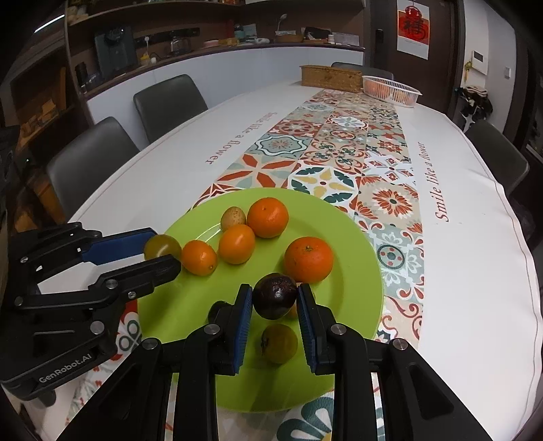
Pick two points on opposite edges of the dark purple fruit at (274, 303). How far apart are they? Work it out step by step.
True size: about 2.9 cm
Edges: (274, 272), (274, 320)
Apparent size = 320 - 272 = 48 px
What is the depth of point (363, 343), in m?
0.069
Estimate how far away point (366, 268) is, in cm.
16.8
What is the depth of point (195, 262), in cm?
17.5
